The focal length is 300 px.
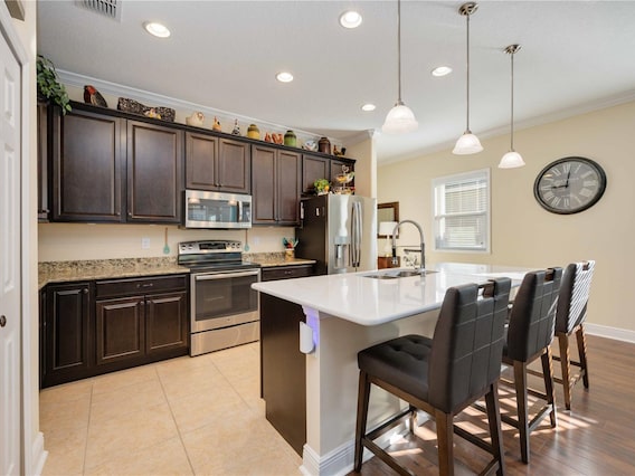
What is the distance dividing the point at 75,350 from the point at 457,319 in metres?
2.99

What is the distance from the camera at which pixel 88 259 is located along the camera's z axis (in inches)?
122

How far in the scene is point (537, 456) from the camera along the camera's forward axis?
163cm

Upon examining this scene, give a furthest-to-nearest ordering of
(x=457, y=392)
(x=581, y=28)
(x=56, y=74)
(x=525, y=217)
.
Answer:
1. (x=525, y=217)
2. (x=56, y=74)
3. (x=581, y=28)
4. (x=457, y=392)

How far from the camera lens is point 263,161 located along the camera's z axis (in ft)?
12.6

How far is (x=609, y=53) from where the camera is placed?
2.46m

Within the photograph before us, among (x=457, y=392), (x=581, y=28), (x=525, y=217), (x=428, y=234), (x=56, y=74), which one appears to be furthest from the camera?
(x=428, y=234)

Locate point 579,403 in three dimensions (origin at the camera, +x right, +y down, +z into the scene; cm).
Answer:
(190, 120, 211)

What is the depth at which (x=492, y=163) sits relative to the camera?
14.4 ft

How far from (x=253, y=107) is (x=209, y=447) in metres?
3.36

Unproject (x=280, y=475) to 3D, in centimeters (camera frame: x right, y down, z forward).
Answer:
(-19, 121, 155)

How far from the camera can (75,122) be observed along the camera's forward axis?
107 inches

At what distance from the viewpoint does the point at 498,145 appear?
171 inches

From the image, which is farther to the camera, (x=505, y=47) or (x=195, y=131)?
(x=195, y=131)

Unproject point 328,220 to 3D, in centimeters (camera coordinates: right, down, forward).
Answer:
(14, -22, 378)

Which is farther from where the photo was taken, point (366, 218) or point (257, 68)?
point (366, 218)

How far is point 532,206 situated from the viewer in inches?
156

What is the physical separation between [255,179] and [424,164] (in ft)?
10.5

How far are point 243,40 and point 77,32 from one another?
3.98 ft

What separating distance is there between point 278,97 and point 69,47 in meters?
1.79

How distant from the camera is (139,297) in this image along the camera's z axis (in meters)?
2.83

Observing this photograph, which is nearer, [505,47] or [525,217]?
[505,47]

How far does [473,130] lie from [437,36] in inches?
98.2
